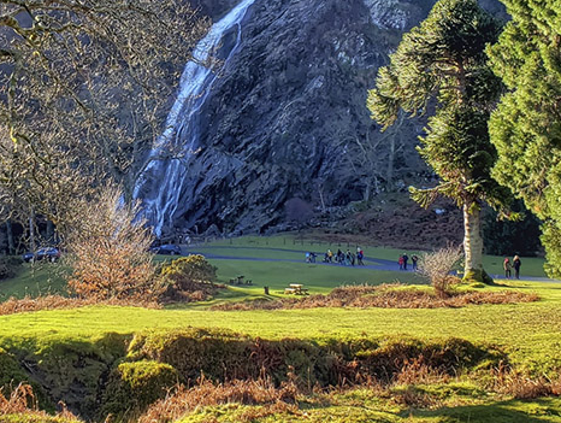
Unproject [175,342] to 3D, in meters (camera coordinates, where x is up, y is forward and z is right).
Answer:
(-2.27, 11.92, -1.89)

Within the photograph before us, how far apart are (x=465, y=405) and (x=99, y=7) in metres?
7.41

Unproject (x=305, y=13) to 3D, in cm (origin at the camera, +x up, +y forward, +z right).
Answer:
(1981, 6643, 240)

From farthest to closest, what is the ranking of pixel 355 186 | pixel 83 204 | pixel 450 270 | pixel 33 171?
pixel 355 186 > pixel 450 270 > pixel 83 204 > pixel 33 171

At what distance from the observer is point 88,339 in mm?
12012

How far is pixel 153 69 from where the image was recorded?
928cm

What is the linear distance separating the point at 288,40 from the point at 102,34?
57.6 metres

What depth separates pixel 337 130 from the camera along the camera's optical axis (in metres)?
60.9

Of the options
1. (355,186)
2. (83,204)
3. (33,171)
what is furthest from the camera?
(355,186)

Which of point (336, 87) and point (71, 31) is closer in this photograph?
point (71, 31)

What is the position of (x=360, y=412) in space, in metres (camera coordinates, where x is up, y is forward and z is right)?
(-2.61, 9.61, 0.98)

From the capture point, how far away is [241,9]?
7189 centimetres

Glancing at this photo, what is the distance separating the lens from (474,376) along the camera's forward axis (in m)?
11.7

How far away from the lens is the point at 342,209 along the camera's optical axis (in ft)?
191

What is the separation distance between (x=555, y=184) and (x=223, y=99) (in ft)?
160

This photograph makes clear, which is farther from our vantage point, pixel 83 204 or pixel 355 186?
pixel 355 186

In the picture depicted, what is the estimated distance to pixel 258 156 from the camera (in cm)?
6004

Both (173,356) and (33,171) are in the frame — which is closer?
(33,171)

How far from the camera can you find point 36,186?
29.1 ft

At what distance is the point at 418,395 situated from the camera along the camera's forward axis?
10441 millimetres

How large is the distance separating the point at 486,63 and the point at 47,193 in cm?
1894

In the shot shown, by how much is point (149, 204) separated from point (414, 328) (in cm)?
3926

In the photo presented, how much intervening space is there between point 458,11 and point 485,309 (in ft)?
36.6
